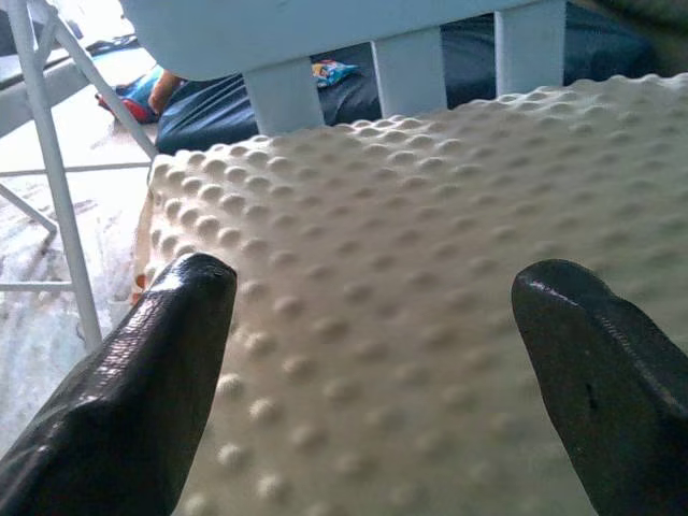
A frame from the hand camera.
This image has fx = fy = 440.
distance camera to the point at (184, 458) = 7.2 cm
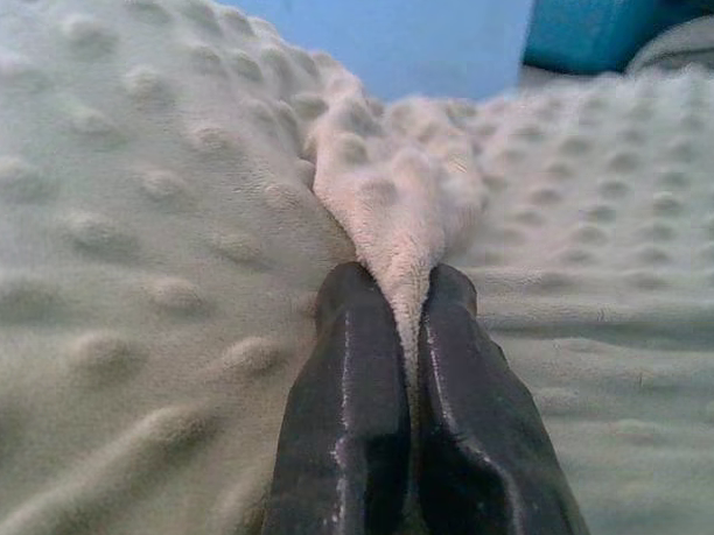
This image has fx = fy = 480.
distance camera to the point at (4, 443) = 6.4 cm
